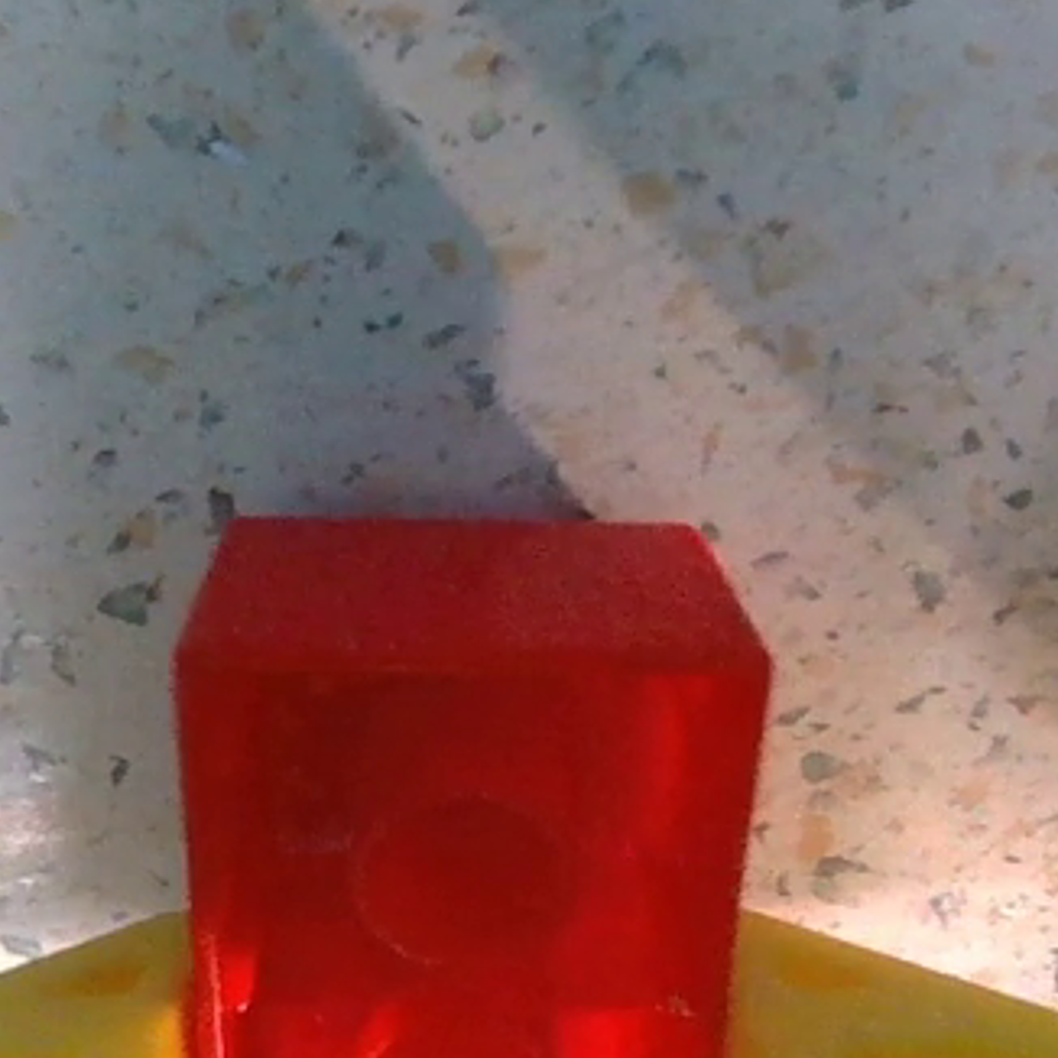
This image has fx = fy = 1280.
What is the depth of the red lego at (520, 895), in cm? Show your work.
True size ≈ 3.2 cm
Endpoints: (193, 895), (735, 895)
Size in pixels = 735 − 193 = 542 px
Depth = focal length × true size / size in pixels = 1280 × 3.2 / 542 = 7.6 cm
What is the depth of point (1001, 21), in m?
0.077
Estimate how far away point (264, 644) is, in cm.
6.8
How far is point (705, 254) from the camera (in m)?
0.082
